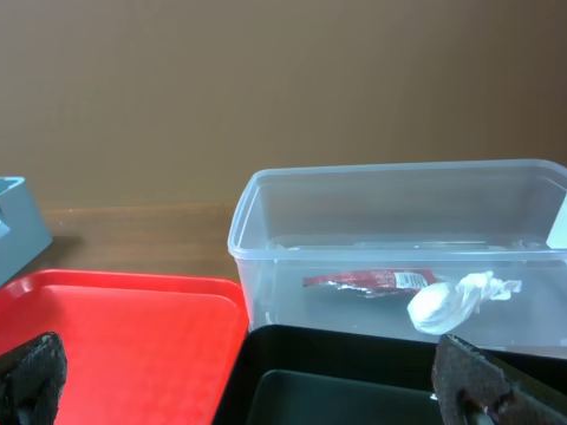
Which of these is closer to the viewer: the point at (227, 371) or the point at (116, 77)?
The point at (227, 371) is nearer.
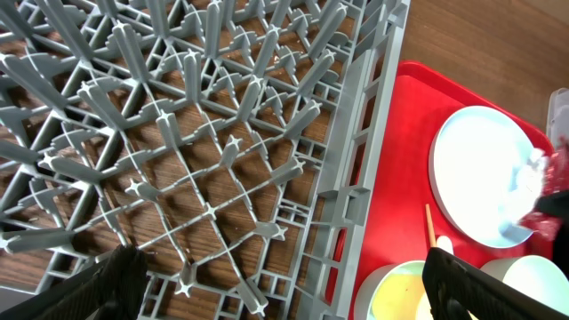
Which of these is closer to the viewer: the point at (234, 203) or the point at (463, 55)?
The point at (234, 203) is nearer.
